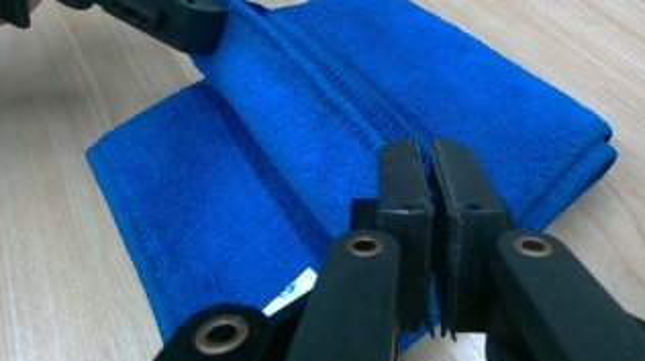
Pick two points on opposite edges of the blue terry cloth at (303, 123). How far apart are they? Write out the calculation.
Actual span ≈ 16.2 cm
Endpoints: (100, 183), (511, 63)
Apparent span = √((511 − 100)² + (183 − 63)²) = 428 px
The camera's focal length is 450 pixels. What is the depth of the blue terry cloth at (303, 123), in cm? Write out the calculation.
Distance from the camera = focal length × actual span / apparent span = 450 × 16.2 / 428 = 17.0 cm
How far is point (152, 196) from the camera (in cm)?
16.3
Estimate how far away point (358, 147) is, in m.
0.118
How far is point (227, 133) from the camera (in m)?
0.182
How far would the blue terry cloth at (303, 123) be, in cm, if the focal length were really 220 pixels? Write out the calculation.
Distance from the camera = focal length × actual span / apparent span = 220 × 16.2 / 428 = 8.3 cm
